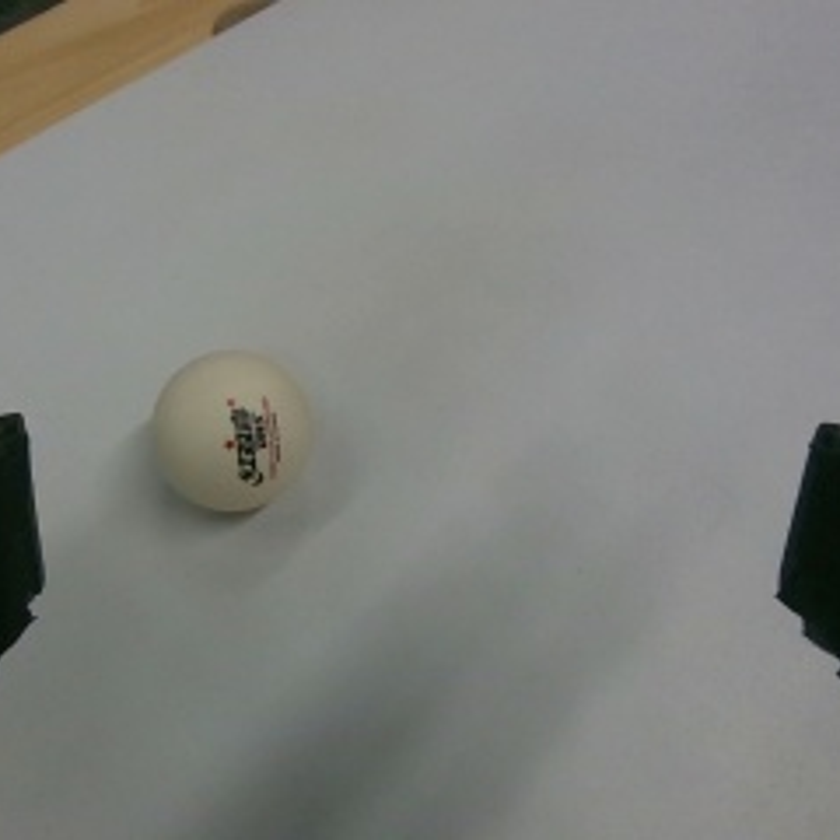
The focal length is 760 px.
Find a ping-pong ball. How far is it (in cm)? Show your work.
Pixel: (232, 439)
Opposite edges: (231, 351), (231, 509)
Size in the image = 509 − 351 = 158 px
Actual size ≈ 3.8 cm
Depth = focal length × actual size / size in the image = 760 × 3.8 / 158 = 18.3 cm
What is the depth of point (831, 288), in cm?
24.5
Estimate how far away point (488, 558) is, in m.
0.197
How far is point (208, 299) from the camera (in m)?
0.241
